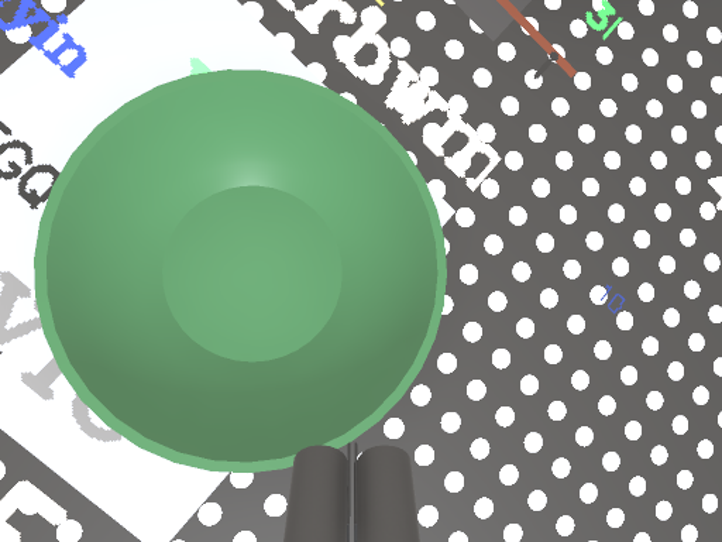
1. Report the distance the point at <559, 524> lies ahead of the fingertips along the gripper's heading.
Estimated 4.5 cm.
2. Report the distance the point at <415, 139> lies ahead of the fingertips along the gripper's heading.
Estimated 11.5 cm.
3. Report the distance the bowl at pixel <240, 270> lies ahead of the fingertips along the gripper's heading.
Estimated 7.4 cm.
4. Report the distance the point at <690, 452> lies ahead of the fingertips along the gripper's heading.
Estimated 6.8 cm.
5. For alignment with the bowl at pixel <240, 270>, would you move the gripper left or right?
Easy: left.
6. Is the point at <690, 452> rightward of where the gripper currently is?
Yes.
